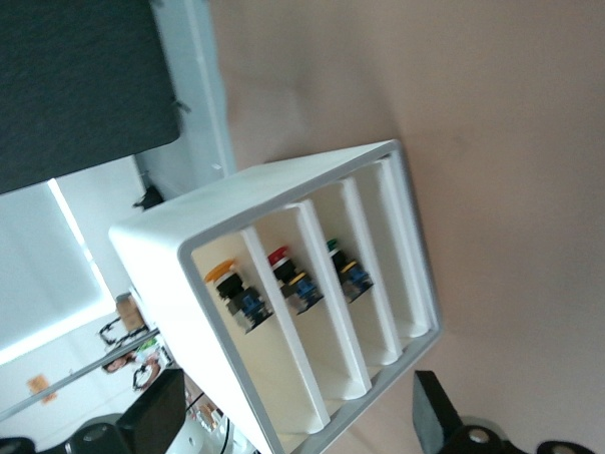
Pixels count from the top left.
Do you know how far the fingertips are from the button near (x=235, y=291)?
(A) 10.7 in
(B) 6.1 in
A
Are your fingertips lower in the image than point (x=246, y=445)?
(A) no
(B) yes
A
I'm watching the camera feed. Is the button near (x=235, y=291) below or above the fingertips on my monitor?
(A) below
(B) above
B
